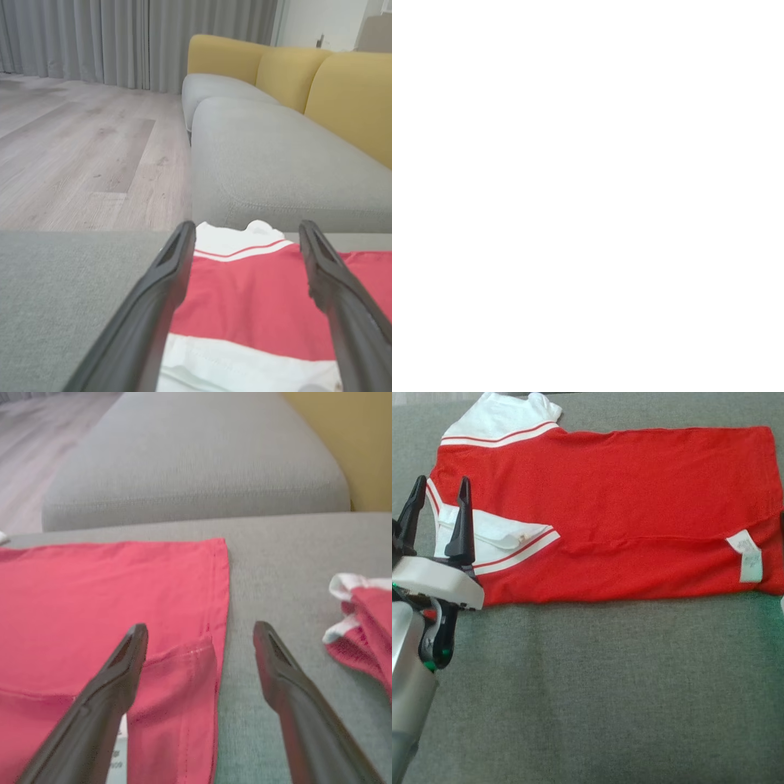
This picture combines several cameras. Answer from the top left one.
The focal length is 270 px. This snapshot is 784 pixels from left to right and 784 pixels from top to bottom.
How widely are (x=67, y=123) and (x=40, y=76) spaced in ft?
6.44

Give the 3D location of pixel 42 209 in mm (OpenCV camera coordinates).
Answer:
(-526, 48, 1017)

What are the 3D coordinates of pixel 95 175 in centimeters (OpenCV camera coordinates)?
(-43.8, -8.9, 127.5)

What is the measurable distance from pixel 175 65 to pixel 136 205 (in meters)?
2.73

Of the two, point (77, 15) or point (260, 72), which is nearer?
point (260, 72)

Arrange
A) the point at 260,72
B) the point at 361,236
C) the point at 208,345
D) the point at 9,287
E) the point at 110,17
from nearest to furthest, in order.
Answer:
the point at 208,345, the point at 9,287, the point at 361,236, the point at 260,72, the point at 110,17

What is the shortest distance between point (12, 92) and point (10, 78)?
728 millimetres

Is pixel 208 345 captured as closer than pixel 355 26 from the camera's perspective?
Yes

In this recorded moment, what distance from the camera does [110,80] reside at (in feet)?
11.12

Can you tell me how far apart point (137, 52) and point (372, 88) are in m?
2.96

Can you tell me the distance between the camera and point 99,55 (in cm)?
327.8

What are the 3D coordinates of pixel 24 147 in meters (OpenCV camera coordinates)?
(-0.848, -0.242, 1.487)

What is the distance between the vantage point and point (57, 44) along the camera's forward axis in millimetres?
3239

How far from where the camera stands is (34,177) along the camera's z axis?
1211 millimetres

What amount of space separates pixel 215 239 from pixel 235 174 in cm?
26.1

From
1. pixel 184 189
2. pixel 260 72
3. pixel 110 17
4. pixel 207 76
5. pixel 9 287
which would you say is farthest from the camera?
pixel 110 17

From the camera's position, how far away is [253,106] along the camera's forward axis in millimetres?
1158

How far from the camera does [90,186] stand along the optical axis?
46.55 inches

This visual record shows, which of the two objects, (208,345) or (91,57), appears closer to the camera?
(208,345)

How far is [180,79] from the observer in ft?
11.03

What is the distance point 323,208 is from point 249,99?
109.4 centimetres

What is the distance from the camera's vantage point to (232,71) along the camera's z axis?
252.0cm

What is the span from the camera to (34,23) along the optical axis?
3.13 m
